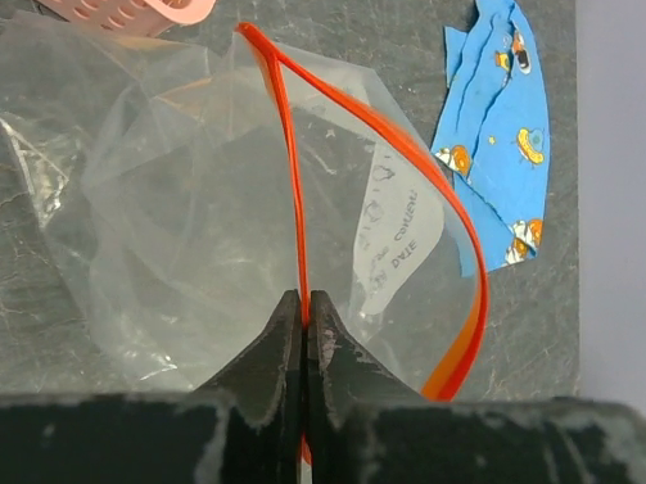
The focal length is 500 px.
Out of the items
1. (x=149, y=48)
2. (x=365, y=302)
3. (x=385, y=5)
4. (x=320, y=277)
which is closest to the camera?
(x=149, y=48)

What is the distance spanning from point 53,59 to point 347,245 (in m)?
0.248

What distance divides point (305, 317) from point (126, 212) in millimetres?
214

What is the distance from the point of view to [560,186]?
2.319 feet

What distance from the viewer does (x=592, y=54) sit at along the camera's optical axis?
0.764 metres

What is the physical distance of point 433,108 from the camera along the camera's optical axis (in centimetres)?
51.0

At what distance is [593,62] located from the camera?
762mm

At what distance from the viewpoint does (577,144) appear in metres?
0.747

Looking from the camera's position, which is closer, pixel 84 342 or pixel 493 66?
pixel 84 342

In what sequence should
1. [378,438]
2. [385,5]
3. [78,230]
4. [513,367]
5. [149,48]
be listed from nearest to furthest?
1. [378,438]
2. [78,230]
3. [149,48]
4. [385,5]
5. [513,367]

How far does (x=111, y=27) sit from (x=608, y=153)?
71.8cm

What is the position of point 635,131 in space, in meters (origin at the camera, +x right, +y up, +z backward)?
(0.449, 0.159, -0.721)

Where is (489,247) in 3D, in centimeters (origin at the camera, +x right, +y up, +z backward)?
(19.0, -0.6, -57.4)

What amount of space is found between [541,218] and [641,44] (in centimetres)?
32.5

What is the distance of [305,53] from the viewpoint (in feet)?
1.303

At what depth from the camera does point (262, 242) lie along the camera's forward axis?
358 mm

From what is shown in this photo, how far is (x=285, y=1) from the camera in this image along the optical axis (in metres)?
0.386

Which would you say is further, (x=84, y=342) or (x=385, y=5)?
(x=385, y=5)

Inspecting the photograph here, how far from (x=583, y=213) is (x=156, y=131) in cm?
67.8

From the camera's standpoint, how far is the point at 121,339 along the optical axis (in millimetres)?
298

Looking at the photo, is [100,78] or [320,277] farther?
[320,277]

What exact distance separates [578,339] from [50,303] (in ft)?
2.339

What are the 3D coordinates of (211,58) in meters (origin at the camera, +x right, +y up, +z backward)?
(-0.077, 0.126, -0.340)
